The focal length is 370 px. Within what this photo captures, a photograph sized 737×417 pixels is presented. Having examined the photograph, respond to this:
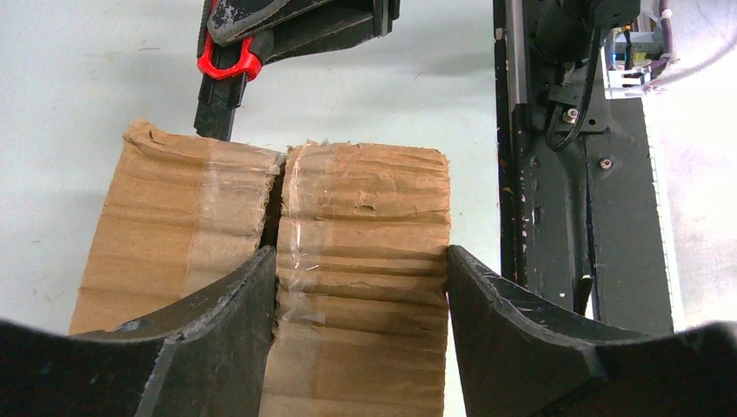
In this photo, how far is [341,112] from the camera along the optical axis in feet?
1.275

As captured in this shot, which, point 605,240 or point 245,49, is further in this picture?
point 605,240

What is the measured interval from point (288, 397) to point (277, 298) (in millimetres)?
35

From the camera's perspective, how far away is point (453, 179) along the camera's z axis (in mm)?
361

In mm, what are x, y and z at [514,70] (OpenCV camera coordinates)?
(147, -142, 380)

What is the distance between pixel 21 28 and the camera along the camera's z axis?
45.4 cm

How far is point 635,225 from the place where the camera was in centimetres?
33.0

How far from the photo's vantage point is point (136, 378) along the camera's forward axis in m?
0.054

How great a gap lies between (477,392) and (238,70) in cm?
16.0

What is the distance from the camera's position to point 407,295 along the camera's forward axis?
139 mm

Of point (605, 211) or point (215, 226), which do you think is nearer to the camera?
point (215, 226)

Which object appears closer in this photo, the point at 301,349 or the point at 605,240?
the point at 301,349

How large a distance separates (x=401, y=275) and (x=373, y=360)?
1.29 inches

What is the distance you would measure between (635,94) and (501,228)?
0.623 ft

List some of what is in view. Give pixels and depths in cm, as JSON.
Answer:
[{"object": "box", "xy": [365, 200], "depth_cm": 14.4}]

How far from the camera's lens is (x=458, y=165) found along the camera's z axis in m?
0.365

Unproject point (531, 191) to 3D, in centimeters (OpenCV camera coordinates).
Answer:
(15.0, -1.7, 34.8)

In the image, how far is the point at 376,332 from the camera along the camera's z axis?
0.138 m
